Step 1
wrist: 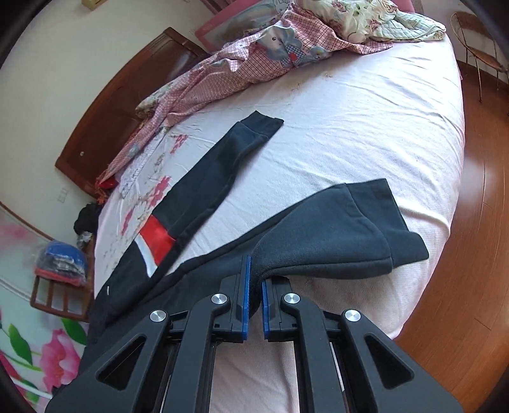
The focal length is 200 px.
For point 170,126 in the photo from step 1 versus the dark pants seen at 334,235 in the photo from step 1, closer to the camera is the dark pants seen at 334,235 in the photo from step 1.
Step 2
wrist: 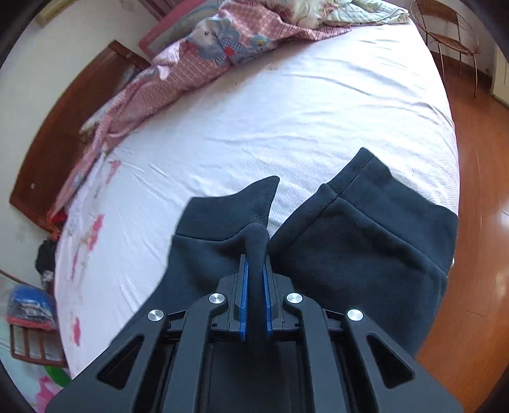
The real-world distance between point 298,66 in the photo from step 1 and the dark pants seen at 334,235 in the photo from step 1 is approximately 511 mm.
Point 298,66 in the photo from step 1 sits 425 mm from the camera.
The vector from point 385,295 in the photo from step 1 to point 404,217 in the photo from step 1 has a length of 88 mm.
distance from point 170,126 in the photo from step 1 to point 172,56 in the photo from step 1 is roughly 1244 mm
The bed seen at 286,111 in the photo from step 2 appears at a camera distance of 221 mm.
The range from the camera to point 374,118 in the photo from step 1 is 241 mm.
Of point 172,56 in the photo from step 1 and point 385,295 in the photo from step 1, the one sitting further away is point 172,56 in the photo from step 1.
